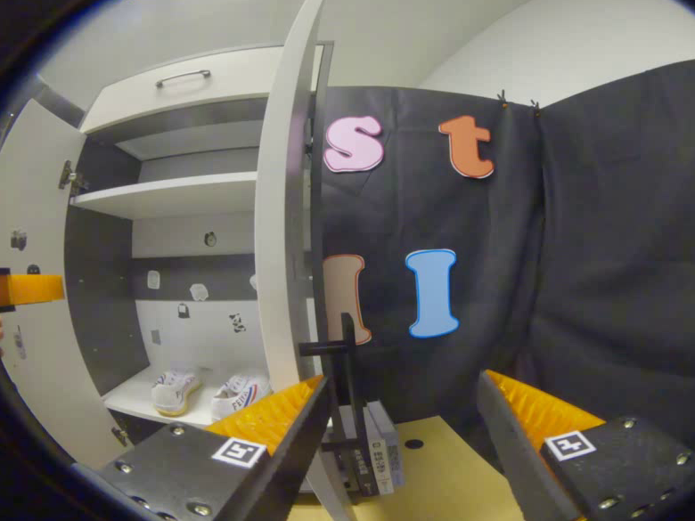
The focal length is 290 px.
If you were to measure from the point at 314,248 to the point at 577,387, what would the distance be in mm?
868

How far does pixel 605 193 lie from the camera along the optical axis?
1.678 feet

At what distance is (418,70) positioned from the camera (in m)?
1.751

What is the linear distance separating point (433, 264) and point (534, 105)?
0.826m

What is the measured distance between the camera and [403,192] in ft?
2.783

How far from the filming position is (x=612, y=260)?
0.498 metres

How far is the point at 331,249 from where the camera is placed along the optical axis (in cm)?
87.9

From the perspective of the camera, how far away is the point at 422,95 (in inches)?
33.37

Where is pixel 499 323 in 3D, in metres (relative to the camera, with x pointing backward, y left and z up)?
(-0.809, -0.486, -0.238)

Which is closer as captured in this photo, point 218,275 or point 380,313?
point 218,275

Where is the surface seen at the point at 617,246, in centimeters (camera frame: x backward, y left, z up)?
(-48.5, -68.1, 4.4)

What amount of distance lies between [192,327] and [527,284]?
0.996m

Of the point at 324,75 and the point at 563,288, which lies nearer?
the point at 324,75

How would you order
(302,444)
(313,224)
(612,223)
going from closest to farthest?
(302,444) < (313,224) < (612,223)

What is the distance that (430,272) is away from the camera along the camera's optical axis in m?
0.841

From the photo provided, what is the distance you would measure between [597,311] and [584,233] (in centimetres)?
25.7

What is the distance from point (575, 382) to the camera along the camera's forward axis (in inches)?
22.69

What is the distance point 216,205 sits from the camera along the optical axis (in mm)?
561

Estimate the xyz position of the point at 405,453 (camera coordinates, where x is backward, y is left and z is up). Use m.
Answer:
(-0.685, -0.147, -0.687)

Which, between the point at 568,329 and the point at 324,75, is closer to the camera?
the point at 324,75

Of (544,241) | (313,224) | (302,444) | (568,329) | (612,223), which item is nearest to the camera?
(302,444)

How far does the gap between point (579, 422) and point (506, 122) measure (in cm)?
104.8

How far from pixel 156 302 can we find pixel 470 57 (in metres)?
2.048
